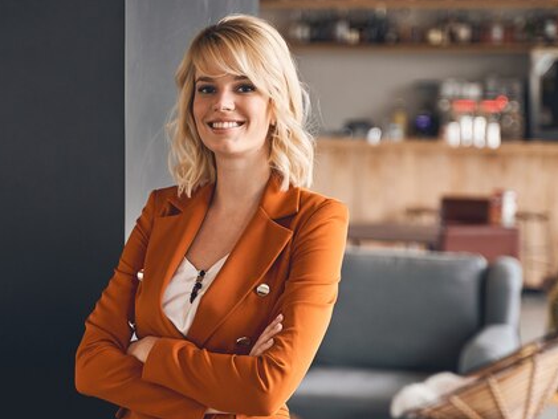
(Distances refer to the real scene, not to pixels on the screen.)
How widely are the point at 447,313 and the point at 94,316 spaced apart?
3148 millimetres

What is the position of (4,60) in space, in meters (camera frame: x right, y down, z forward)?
(-0.57, -0.31, 2.32)

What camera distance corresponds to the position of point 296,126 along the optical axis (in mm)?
2003

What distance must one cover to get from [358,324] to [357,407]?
22.8 inches

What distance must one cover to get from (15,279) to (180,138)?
555 millimetres

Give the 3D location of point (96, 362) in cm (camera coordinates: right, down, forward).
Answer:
(-32, 27, 194)

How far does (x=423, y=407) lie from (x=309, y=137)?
2.11 m

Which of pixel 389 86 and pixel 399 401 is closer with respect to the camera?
pixel 399 401

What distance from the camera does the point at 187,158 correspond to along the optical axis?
2.07 m

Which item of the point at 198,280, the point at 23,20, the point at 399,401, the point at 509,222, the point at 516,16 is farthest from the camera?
the point at 516,16

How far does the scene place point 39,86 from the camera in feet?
7.57

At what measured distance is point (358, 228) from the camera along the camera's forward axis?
7.41 m

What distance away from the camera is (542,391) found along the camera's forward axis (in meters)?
3.90

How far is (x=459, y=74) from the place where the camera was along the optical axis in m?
11.2

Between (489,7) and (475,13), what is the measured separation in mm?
276

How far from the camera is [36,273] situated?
2.35m

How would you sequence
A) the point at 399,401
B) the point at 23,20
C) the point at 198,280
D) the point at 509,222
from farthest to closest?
the point at 509,222, the point at 399,401, the point at 23,20, the point at 198,280

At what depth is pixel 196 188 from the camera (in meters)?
2.08

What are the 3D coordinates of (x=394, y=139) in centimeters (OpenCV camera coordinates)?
(100, -60, 957)

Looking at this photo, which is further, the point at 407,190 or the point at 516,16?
the point at 516,16

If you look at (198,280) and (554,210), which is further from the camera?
(554,210)

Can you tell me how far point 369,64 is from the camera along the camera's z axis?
11.4 metres

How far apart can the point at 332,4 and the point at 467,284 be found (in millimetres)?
5889
